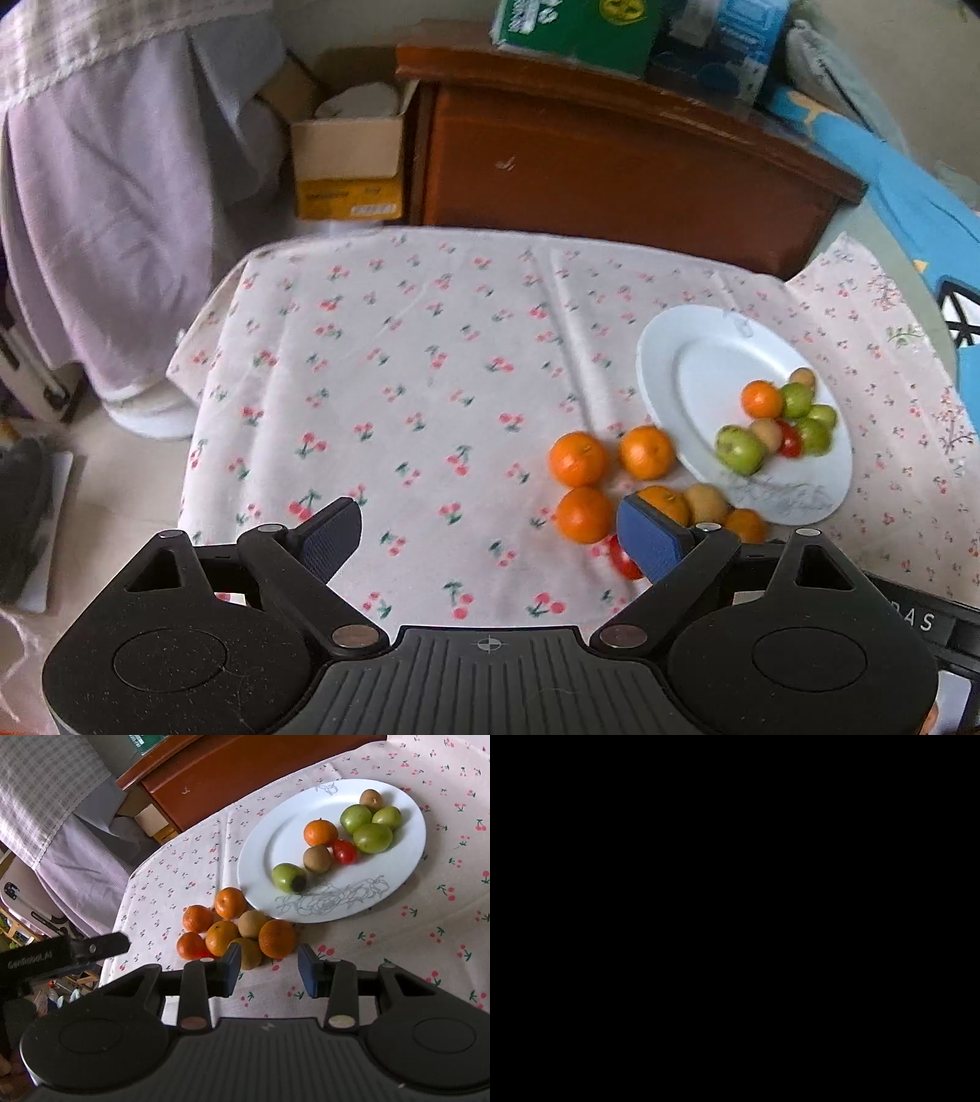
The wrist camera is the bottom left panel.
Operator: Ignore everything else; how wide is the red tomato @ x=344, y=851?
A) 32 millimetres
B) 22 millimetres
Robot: B) 22 millimetres
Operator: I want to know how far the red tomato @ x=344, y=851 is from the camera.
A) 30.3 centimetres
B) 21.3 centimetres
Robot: B) 21.3 centimetres
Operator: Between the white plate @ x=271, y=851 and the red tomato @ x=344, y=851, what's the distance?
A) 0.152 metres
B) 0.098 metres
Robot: B) 0.098 metres
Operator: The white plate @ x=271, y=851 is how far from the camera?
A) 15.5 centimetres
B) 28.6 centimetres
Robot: B) 28.6 centimetres
